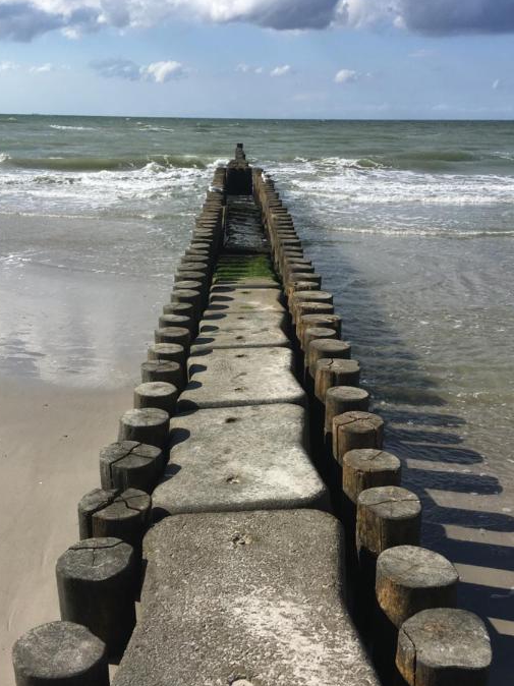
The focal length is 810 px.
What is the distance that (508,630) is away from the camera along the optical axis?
3.84 meters

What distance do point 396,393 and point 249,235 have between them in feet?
20.9

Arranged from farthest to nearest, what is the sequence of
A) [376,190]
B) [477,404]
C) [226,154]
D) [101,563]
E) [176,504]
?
[226,154] > [376,190] > [477,404] > [176,504] > [101,563]

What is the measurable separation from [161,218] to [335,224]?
12.0 ft

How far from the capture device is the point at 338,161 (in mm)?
35995

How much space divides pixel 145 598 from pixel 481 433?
3681 millimetres

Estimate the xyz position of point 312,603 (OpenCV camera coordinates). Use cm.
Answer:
(21, 97, 301)

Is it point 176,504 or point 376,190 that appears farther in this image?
point 376,190

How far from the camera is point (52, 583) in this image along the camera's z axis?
415 centimetres

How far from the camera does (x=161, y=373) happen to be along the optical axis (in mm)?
5010

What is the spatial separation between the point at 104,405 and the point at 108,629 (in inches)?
142

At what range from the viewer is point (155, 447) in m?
3.99

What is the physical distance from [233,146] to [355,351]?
3747 cm

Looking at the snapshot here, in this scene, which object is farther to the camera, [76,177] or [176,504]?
[76,177]

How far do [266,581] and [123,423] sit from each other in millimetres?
1416

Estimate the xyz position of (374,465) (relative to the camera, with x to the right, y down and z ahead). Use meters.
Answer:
(0.54, 0.57, 3.76)

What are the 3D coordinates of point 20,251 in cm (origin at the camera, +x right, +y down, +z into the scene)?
(-377, -146, 1296)

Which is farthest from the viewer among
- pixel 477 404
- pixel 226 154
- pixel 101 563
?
pixel 226 154

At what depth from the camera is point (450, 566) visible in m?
2.91

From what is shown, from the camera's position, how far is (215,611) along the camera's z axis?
2952 mm

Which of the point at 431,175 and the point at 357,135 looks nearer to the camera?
the point at 431,175

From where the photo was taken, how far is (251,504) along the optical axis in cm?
372

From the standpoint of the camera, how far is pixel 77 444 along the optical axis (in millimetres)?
5766
